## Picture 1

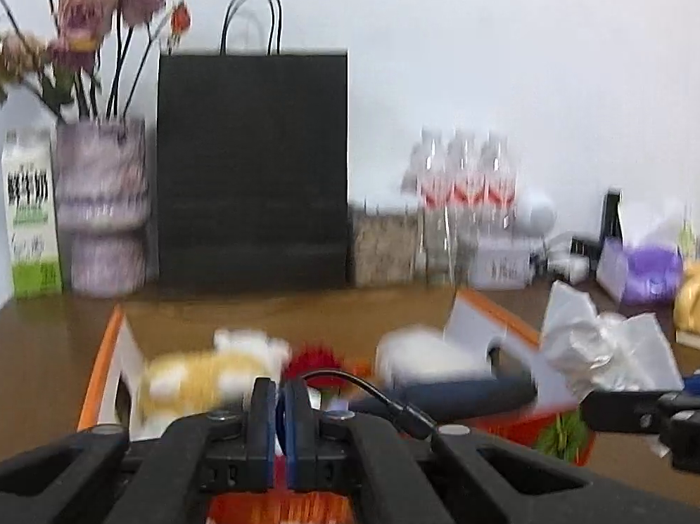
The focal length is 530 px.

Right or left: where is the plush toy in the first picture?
left

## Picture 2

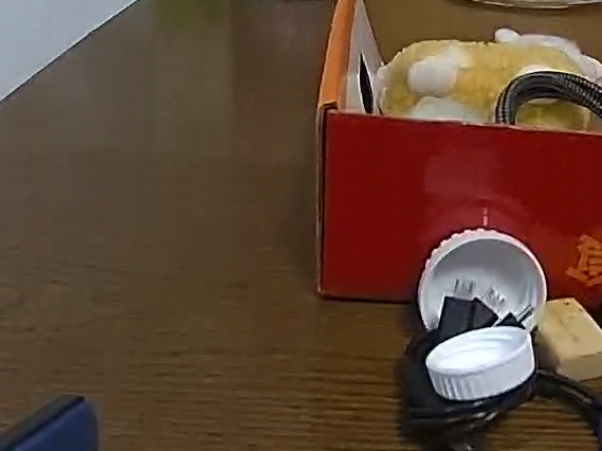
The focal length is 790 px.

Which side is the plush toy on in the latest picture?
right

